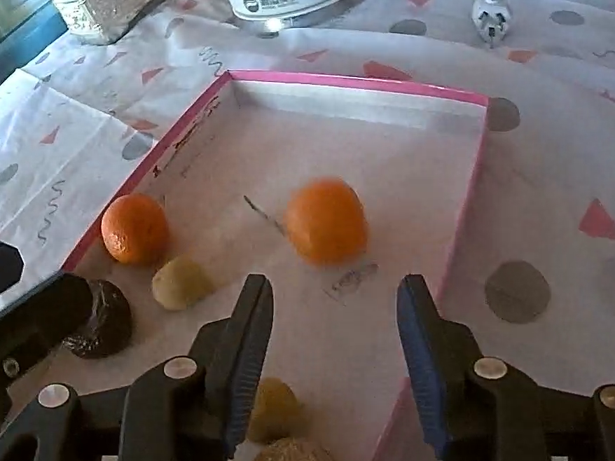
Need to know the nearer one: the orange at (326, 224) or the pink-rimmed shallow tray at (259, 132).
orange
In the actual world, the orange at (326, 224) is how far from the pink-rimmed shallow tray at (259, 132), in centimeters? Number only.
12.4
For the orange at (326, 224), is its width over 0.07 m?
no
